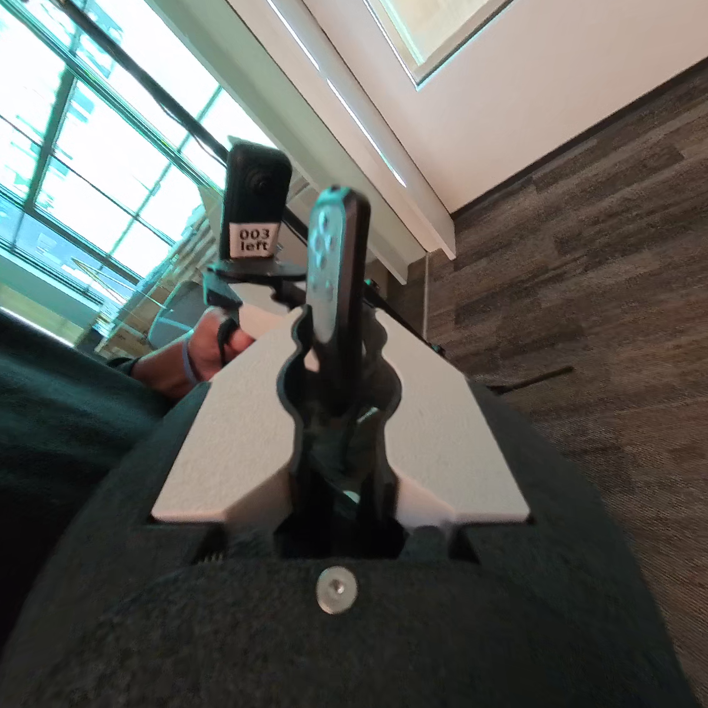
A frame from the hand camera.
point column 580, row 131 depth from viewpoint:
73 inches
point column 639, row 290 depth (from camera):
50 inches
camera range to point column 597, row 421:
44 inches
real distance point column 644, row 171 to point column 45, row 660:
84 inches
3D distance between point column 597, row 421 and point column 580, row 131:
63 inches
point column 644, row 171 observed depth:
60 inches
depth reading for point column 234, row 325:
9 inches
